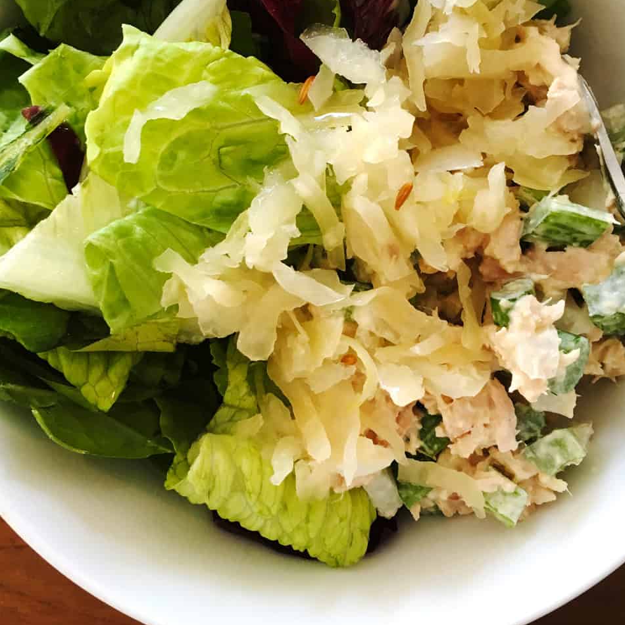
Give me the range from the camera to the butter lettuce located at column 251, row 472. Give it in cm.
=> around 32.3 cm
